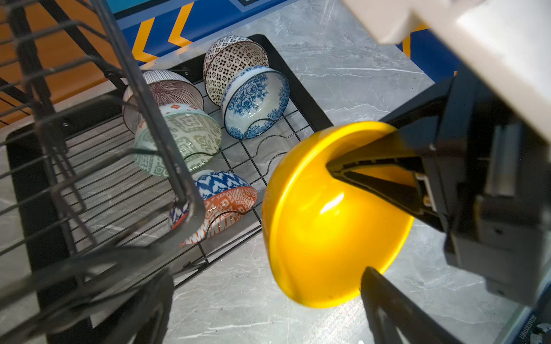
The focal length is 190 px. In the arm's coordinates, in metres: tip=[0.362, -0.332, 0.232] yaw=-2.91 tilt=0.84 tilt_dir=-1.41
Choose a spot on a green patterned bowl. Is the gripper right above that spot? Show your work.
Green patterned bowl: pixel (194, 128)
Spot straight below the gripper: (256, 259)
Offset right in the picture ≈ -0.105 m
Offset up in the picture ≈ 0.186 m
Picture right, in the arm's axes = (cos(yaw), sin(yaw)) = (cos(-2.91), sin(-2.91)) = (-0.973, -0.230)
Picture up, in the arm's axes = (-sin(yaw), cos(yaw)) = (0.230, -0.973)
Move = offset right * picture right + offset up * picture up = -0.105 * (-0.973, -0.230) + 0.186 * (0.230, -0.973) = (0.145, -0.157) m
New position = tip + move = (0.362, -0.332) + (0.145, -0.157) = (0.507, -0.489) m
Length of the move = sqrt(0.145^2 + (-0.157)^2) = 0.214 m
Lined up (within 0.02 m)? 0.214 >= 0.02, so no
